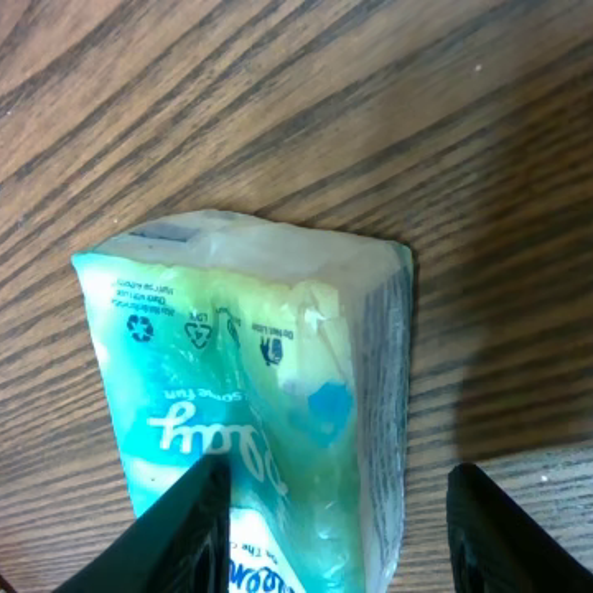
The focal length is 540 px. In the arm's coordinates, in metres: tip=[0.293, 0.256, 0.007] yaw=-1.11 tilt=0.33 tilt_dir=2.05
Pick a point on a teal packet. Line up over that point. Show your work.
Teal packet: pixel (251, 387)
Where the gripper would land: (351, 490)
Error right in the picture ~ -0.014 m
Error up in the picture ~ 0.024 m
Picture right, in the arm's axes = (cos(yaw), sin(yaw)) = (cos(-1.11), sin(-1.11)) = (0.445, -0.896)
Picture up, in the arm's axes = (-sin(yaw), cos(yaw)) = (0.896, 0.445)
Move = error right * picture right + error up * picture up = -0.014 * (0.445, -0.896) + 0.024 * (0.896, 0.445) = (0.015, 0.023) m
Target = tip + move = (0.293, 0.256) + (0.015, 0.023) = (0.308, 0.279) m
Length of the move = sqrt(0.015**2 + 0.023**2) = 0.027 m
Already lined up (within 0.02 m)? 0.027 >= 0.02, so no
